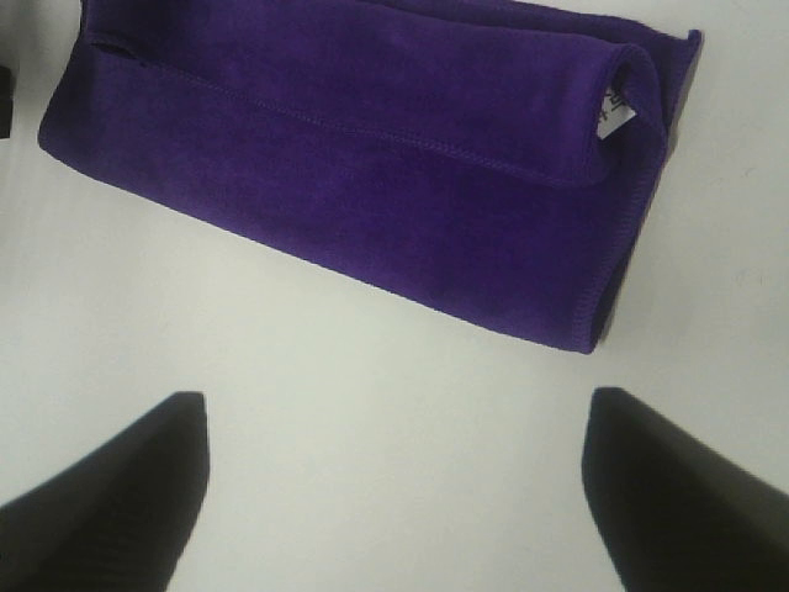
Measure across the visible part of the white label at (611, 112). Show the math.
Actual span ≈ 1.4 cm
Edge pixels: (597, 127), (623, 101)
Span in the image = √((623 - 597)² + (127 - 101)²) = 37 px
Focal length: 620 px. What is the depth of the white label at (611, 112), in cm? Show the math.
Depth = focal length · actual span / span in the image = 620 · 1.4 / 37 = 23.5 cm
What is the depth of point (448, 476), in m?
0.31
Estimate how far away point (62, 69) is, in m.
0.41
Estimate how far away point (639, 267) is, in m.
0.27
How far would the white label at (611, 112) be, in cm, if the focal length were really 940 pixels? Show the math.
Depth = focal length · actual span / span in the image = 940 · 1.4 / 37 = 35.6 cm
